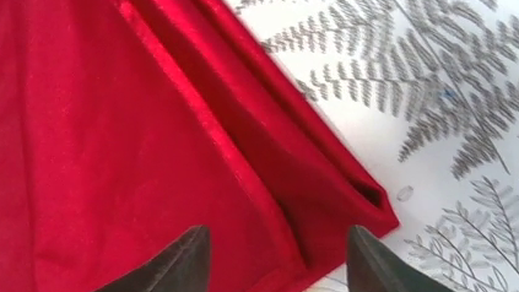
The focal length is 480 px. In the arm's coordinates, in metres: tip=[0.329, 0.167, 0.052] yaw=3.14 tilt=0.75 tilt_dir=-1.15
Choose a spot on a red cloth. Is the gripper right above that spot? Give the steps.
Red cloth: pixel (86, 108)
Spot straight below the gripper: (310, 211)
Error right in the picture ≈ -0.106 m
Error up in the picture ≈ 0.036 m
Picture right, in the arm's axes = (cos(yaw), sin(yaw)) = (cos(3.14), sin(3.14)) = (-1.000, 0.002)
Picture up, in the arm's axes = (-sin(yaw), cos(yaw)) = (-0.002, -1.000)
Move = error right * picture right + error up * picture up = -0.106 * (-1.000, 0.002) + 0.036 * (-0.002, -1.000) = (0.106, -0.036) m
Goal = tip + move = (0.329, 0.167) + (0.106, -0.036) = (0.435, 0.131) m
Distance to move = sqrt(0.106^2 + (-0.036)^2) = 0.112 m
Lined up (within 0.02 m)? 0.112 >= 0.02, so no
